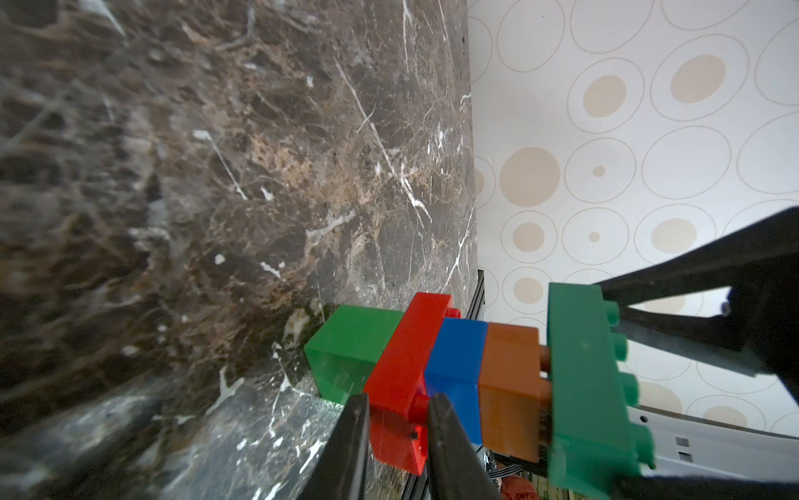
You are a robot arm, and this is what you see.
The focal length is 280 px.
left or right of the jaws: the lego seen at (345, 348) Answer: Left, no doubt.
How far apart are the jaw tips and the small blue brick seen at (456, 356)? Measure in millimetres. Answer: Approximately 28 millimetres.
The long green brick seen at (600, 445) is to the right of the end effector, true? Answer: Yep
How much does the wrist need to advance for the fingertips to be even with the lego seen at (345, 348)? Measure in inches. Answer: Still 1.2 inches.
